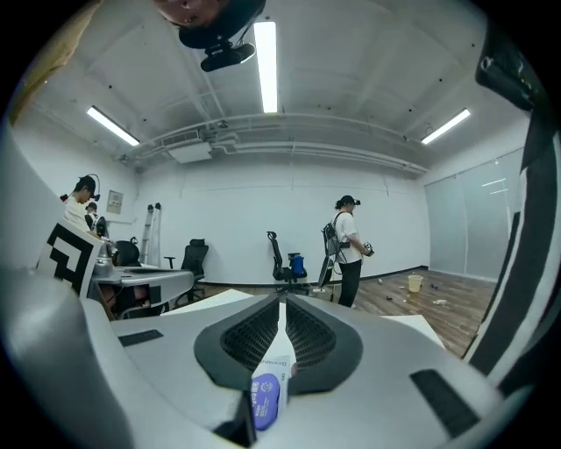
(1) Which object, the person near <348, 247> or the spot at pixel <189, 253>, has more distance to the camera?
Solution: the spot at pixel <189, 253>
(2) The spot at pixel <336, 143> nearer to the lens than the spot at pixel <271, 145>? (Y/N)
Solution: N
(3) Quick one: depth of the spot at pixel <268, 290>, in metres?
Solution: approx. 2.38 m
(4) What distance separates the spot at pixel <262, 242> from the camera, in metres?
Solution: approx. 2.53 m
